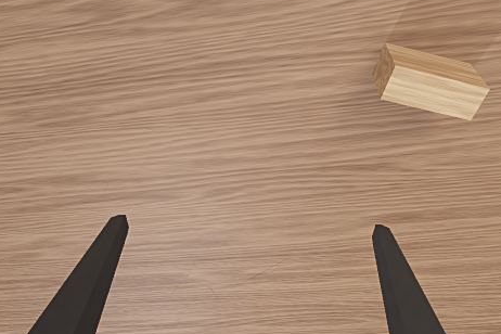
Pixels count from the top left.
Which direction and how far sideways to align the fingertips with the block at [428, 81]?
Answer:
Right 7.3 cm
Which direction and how far sideways to align the fingertips with the spot at pixel [146, 149]?
Answer:
Left 6.9 cm
Find the distance between the block at [428, 81] and the camera.
Answer:
17.9 cm
Along the direction of approach, how far does the spot at pixel [146, 149] lie ahead of the tips?
Answer:
10.5 cm
